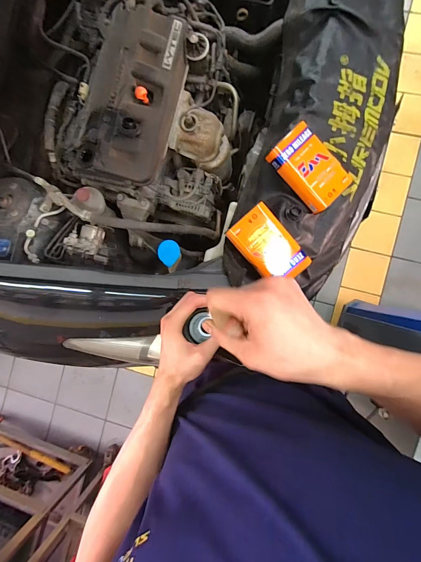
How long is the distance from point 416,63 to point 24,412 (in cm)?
284.6

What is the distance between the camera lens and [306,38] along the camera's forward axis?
0.768 metres

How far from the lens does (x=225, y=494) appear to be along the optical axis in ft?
0.801

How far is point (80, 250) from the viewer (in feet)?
2.511

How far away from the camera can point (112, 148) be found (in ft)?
2.469

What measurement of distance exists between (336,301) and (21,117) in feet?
4.968

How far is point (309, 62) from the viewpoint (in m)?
0.750

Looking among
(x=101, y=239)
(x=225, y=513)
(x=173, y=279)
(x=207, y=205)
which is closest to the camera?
(x=225, y=513)

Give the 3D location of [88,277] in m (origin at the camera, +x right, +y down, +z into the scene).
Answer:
(-0.288, -0.008, 0.694)

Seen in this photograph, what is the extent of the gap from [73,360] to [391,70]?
1520 millimetres

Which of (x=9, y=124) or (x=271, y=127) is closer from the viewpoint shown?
(x=271, y=127)

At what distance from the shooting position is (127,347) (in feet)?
2.573

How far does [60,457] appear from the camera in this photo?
59.62 inches

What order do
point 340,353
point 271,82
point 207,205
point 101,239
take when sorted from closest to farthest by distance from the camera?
point 340,353, point 101,239, point 207,205, point 271,82

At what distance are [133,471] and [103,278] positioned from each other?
1.399 feet

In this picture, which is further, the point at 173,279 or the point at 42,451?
the point at 42,451

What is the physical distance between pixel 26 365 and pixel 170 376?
1689 millimetres

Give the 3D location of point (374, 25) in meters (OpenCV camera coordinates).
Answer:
(0.426, -0.664, 0.763)

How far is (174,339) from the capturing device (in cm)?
42.1

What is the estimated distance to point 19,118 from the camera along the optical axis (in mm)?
970

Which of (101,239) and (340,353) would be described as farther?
(101,239)

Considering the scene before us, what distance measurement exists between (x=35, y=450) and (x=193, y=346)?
5.470 ft

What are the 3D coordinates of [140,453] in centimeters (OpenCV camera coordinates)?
(-9.6, 23.7, 40.1)
